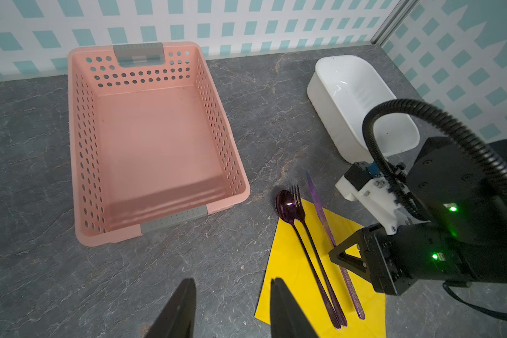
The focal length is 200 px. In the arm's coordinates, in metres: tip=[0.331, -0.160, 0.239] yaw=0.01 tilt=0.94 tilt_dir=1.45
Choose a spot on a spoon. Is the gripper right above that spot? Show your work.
Spoon: pixel (286, 204)
Spot straight below the gripper: (203, 286)
Offset right in the picture ~ 0.134 m
Offset up in the picture ~ 0.116 m
Picture right, in the arm's axes = (cos(yaw), sin(yaw)) = (cos(0.01), sin(0.01)) = (1.000, 0.010)
Picture up, in the arm's axes = (-sin(yaw), cos(yaw)) = (-0.010, 1.000)
Move = offset right * picture right + offset up * picture up = 0.134 * (1.000, 0.010) + 0.116 * (-0.010, 1.000) = (0.133, 0.117) m
Target = tip + move = (0.331, -0.160) + (0.133, 0.117) = (0.464, -0.043) m
Distance to move = sqrt(0.133**2 + 0.117**2) = 0.177 m
Lined up (within 0.02 m)? 0.177 >= 0.02, so no
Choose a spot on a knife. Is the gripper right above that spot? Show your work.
Knife: pixel (319, 210)
Spot straight below the gripper: (203, 286)
Offset right in the picture ~ 0.208 m
Offset up in the picture ~ 0.114 m
Picture right, in the arm's axes = (cos(yaw), sin(yaw)) = (cos(0.01), sin(0.01)) = (1.000, 0.010)
Picture up, in the arm's axes = (-sin(yaw), cos(yaw)) = (-0.010, 1.000)
Move = offset right * picture right + offset up * picture up = 0.208 * (1.000, 0.010) + 0.114 * (-0.010, 1.000) = (0.207, 0.116) m
Target = tip + move = (0.331, -0.160) + (0.207, 0.116) = (0.538, -0.044) m
Distance to move = sqrt(0.207**2 + 0.116**2) = 0.237 m
Lined up (within 0.02 m)? 0.237 >= 0.02, so no
